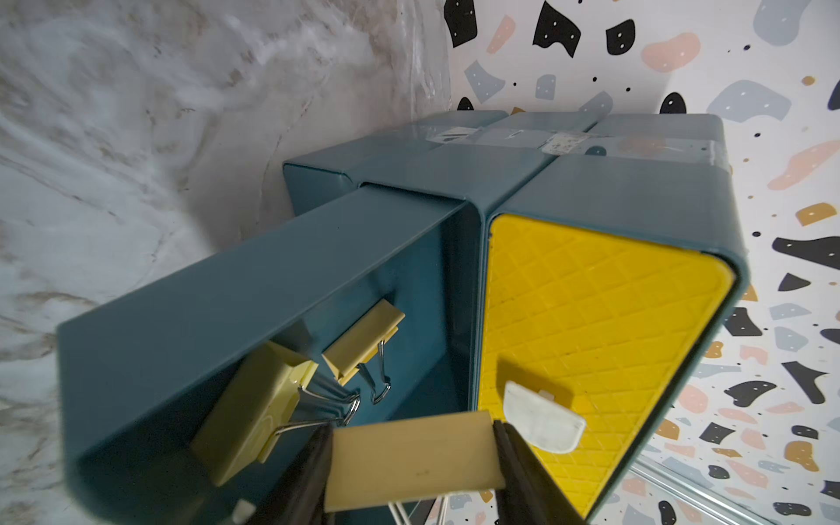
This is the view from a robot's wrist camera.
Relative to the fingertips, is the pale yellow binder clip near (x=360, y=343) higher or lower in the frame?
Higher.

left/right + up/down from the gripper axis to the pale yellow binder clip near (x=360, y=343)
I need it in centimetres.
Left 3.3 cm and down 2.9 cm.

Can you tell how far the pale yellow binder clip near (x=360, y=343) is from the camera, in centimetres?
Around 18.0 cm.

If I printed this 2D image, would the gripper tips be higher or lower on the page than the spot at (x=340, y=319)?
Lower.

